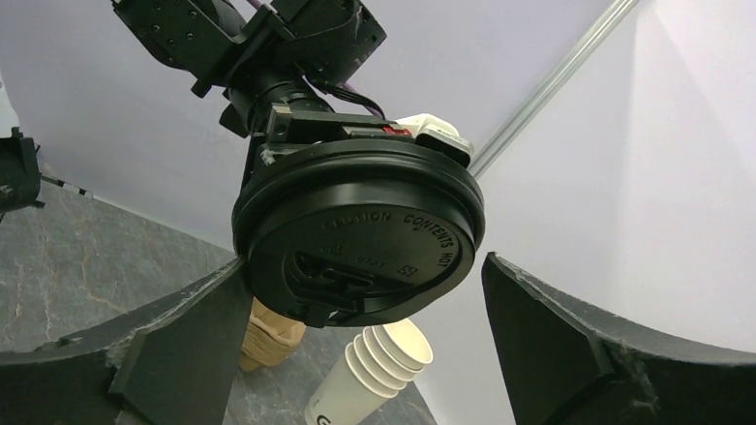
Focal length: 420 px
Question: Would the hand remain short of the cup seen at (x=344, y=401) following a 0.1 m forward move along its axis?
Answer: no

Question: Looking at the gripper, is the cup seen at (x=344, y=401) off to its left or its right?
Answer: My answer: left.

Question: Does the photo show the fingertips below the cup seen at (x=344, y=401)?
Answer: No.

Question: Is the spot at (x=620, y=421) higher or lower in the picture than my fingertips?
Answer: In the picture, the spot at (x=620, y=421) appears lower than the fingertips.

